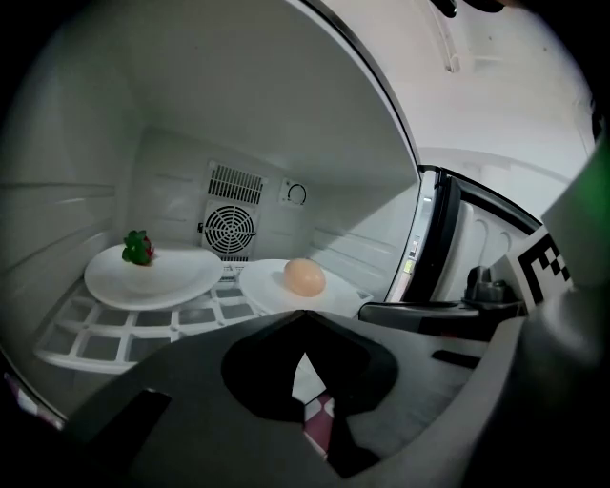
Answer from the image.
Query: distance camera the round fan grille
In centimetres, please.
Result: 21.1 cm
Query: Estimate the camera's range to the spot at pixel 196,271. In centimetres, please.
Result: 13.6 cm
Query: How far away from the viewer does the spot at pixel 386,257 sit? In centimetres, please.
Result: 20.6 cm
